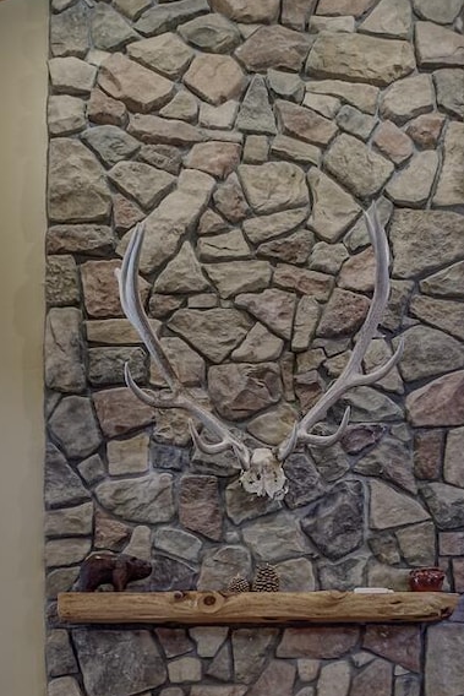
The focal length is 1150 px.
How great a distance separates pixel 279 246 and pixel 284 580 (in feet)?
4.89

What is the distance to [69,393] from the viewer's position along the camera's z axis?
5096 mm

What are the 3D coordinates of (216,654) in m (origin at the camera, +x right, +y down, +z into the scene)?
(-0.07, 1.34, 4.95)

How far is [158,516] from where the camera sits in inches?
198

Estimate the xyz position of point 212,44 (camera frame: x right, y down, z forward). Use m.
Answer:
(-0.09, -1.38, 5.39)

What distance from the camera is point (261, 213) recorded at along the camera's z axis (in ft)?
17.2

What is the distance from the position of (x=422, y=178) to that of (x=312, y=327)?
2.83 feet

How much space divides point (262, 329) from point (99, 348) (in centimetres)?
73

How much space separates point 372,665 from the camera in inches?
195

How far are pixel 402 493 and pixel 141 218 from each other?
169cm

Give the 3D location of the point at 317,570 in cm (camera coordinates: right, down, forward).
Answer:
(38, 98, 500)

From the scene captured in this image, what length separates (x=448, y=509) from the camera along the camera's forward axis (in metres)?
5.07

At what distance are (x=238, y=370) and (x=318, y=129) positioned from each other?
46.1 inches

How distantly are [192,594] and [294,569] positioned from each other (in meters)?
0.52

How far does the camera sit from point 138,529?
5.01 meters

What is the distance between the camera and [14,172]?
5.31 metres

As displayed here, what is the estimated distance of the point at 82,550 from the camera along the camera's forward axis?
4986mm

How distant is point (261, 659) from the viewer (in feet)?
16.2
